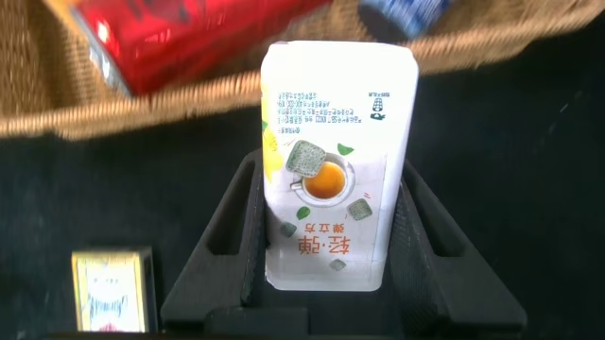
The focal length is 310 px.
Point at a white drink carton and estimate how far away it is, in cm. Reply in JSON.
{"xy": [338, 85], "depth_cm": 9.2}
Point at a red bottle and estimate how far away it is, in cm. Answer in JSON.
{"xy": [161, 41], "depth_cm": 15.0}
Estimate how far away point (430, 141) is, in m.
0.235
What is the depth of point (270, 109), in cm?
9.6
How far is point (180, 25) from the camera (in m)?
0.151
